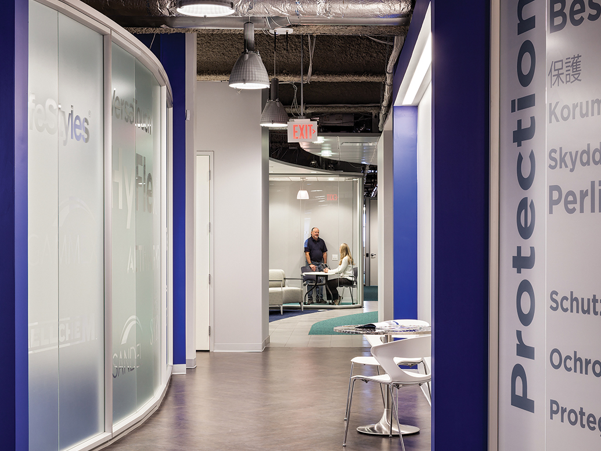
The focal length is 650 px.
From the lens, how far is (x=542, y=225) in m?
3.57

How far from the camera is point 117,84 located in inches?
198

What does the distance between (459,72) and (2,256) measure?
2858mm

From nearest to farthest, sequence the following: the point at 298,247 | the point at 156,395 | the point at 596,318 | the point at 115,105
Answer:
the point at 596,318 < the point at 115,105 < the point at 156,395 < the point at 298,247

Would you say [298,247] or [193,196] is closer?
[193,196]

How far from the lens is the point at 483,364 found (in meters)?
3.95

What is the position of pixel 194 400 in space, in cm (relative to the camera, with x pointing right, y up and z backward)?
(-103, -170, -626)

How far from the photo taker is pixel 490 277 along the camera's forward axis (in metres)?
3.93

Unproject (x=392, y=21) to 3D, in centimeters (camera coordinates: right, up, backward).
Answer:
(88, 194, -628)

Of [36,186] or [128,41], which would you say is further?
[128,41]

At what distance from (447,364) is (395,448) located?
1179 millimetres

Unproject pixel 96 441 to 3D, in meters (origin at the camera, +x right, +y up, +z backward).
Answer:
(-1.46, -1.54, -4.56)

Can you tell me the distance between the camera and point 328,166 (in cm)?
1629

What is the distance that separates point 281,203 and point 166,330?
9.11 m

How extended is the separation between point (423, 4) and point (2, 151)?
3.10 meters

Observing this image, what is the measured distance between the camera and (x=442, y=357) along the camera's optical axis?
3953 millimetres

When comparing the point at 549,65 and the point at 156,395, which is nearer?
the point at 549,65

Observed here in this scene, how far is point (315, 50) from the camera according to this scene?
982cm

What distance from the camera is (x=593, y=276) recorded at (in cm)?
326

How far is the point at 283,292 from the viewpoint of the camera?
14.7 meters

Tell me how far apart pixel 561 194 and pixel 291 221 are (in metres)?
12.6

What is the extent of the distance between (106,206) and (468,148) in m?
2.60

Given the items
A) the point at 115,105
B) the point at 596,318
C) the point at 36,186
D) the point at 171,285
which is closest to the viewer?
the point at 596,318
